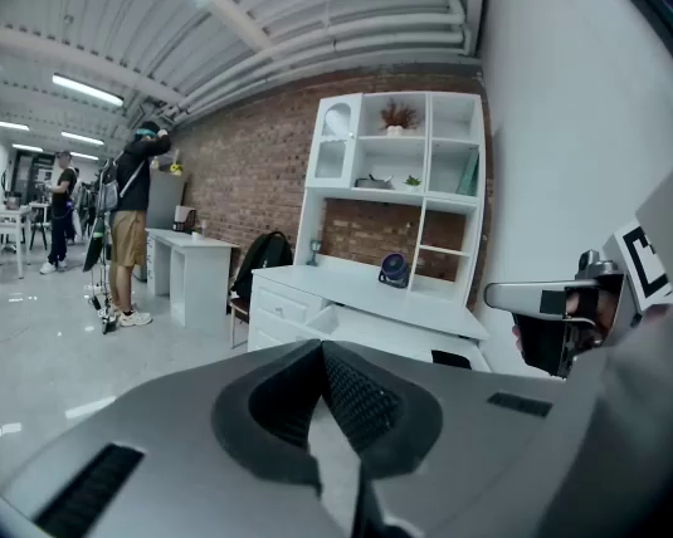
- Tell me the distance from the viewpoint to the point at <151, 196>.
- 5.4 feet.
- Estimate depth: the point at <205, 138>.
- 6.3 feet.
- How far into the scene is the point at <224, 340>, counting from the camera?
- 4.6 feet.
